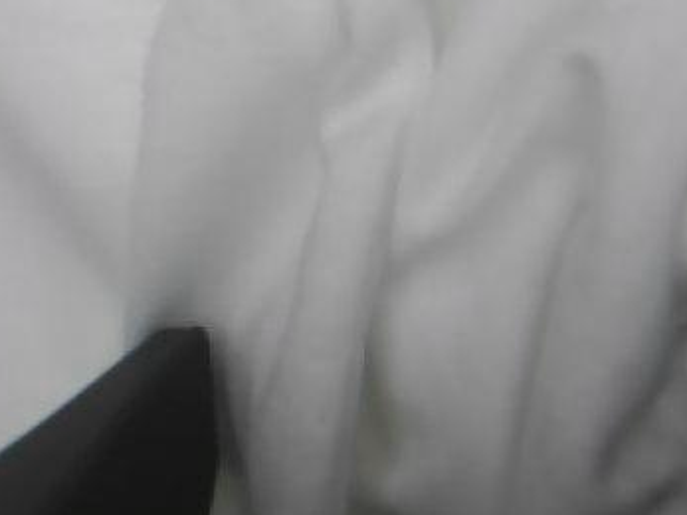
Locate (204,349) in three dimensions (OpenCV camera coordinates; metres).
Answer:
(-0.016, 0.011, 0.120)

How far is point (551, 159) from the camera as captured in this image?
0.099 meters

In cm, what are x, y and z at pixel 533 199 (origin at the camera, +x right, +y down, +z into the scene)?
(2.0, -0.6, 10.0)

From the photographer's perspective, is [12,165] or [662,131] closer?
[662,131]

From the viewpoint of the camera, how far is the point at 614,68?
96 mm

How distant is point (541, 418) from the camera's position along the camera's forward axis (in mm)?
99

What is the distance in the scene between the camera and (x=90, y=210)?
128 millimetres

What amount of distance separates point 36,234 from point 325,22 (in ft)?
0.159

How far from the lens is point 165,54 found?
0.117 metres

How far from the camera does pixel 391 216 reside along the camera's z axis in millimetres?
109

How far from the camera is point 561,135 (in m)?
0.099

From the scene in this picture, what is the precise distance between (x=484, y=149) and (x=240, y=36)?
0.106 feet

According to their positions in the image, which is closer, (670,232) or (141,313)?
(670,232)

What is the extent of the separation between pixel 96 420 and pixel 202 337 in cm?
2.3

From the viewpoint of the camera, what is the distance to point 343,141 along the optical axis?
0.366ft

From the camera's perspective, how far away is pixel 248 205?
11.7 centimetres

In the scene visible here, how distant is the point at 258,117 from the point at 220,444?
4.2 cm

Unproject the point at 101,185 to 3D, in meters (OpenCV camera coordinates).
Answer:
(-0.030, -0.009, 0.126)

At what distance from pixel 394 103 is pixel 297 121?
1.2 cm

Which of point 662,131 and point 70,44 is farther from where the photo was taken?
point 70,44
